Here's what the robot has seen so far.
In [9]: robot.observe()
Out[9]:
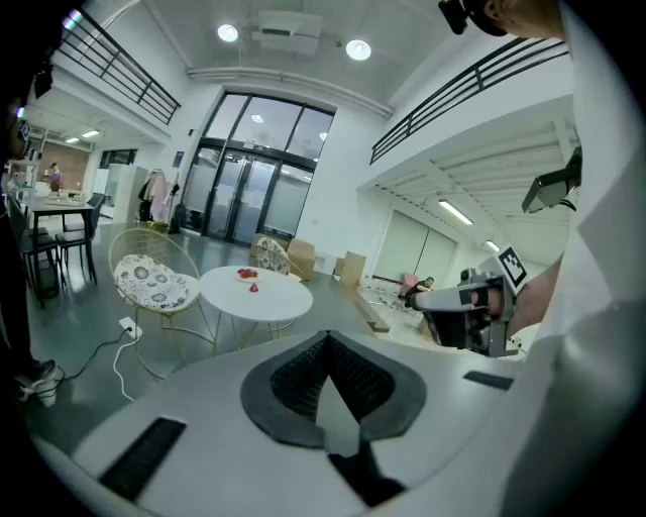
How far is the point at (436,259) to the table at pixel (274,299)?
around 6.00 m
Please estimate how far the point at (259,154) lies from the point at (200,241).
around 2.72 m
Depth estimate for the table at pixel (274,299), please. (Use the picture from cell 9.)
around 0.58 m
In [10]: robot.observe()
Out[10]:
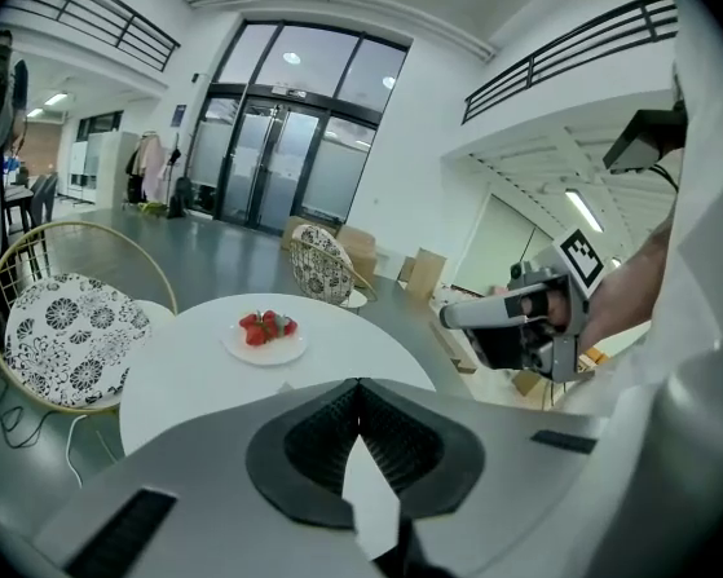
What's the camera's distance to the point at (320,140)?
around 2.90 m
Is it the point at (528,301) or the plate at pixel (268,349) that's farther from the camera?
the plate at pixel (268,349)
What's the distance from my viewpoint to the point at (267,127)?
around 2.69 m
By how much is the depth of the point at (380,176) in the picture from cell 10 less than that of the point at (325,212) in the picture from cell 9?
0.79 m
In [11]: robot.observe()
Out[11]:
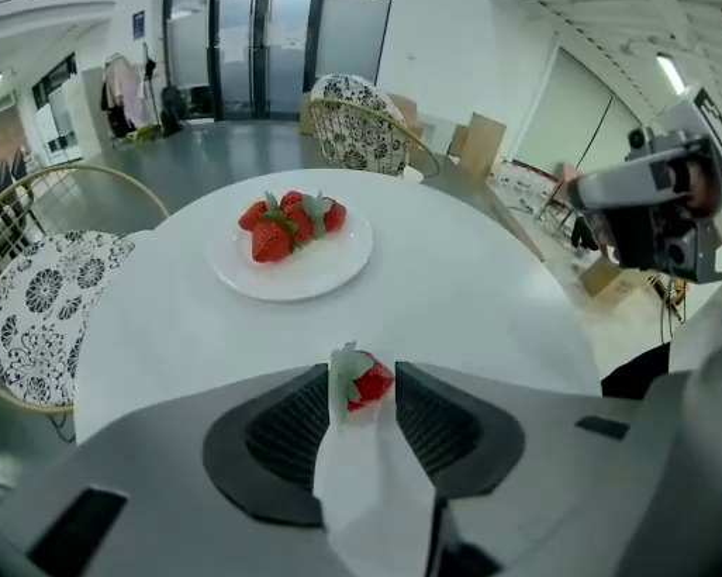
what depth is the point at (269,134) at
around 2.31 m
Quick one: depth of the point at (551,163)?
around 2.65 m
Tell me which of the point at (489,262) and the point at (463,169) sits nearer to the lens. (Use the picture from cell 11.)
the point at (489,262)
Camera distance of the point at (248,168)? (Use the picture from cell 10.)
around 2.95 m
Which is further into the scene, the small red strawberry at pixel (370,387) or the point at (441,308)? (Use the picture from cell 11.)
the point at (441,308)
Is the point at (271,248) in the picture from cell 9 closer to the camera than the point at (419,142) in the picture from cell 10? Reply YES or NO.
YES
